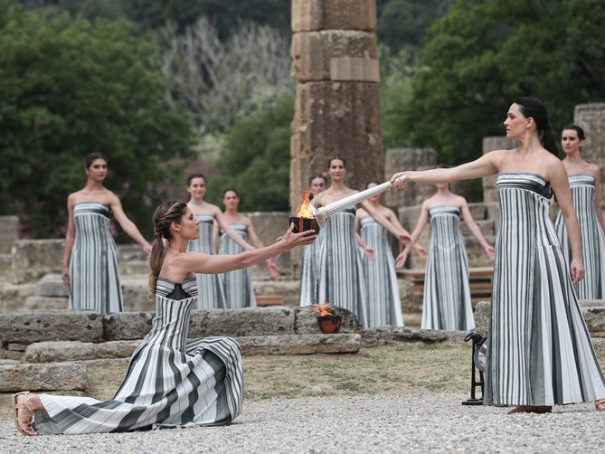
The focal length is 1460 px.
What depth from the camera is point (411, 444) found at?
764 centimetres

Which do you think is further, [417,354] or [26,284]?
[26,284]

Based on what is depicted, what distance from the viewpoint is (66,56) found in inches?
1425

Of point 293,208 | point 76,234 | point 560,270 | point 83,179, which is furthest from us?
point 83,179

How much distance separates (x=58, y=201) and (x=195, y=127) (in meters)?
26.6

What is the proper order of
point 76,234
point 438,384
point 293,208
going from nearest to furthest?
point 438,384, point 76,234, point 293,208

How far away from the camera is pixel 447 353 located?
42.3ft

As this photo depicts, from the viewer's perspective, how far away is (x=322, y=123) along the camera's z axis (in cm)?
2108

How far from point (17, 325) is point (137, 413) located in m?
4.22

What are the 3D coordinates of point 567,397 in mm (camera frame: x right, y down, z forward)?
(1628, 1048, 8958)

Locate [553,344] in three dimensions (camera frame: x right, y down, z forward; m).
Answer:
(1.56, 0.72, 9.02)

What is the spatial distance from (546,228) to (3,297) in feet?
49.0

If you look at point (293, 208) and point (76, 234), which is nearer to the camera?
point (76, 234)

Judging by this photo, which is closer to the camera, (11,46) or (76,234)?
(76,234)

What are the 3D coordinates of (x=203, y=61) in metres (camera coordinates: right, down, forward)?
(-4.52, -7.60, 66.82)

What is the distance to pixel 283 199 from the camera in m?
47.6

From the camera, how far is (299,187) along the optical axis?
2109 centimetres

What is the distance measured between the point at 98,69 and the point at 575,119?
1552 cm

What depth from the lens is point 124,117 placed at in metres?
38.2

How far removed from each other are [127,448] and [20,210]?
30191 mm

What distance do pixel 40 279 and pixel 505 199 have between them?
1481 centimetres

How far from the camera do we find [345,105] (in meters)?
21.0

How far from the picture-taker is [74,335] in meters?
12.9
